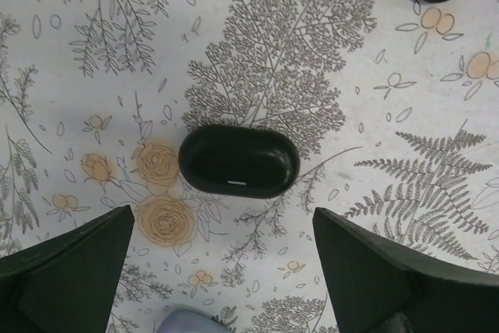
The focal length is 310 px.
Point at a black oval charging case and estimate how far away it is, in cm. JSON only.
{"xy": [238, 161], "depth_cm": 16.3}
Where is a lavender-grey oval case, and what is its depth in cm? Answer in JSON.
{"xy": [187, 329], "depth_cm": 21.8}
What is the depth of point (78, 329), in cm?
9.6
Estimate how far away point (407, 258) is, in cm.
8.7
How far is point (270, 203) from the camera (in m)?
0.197
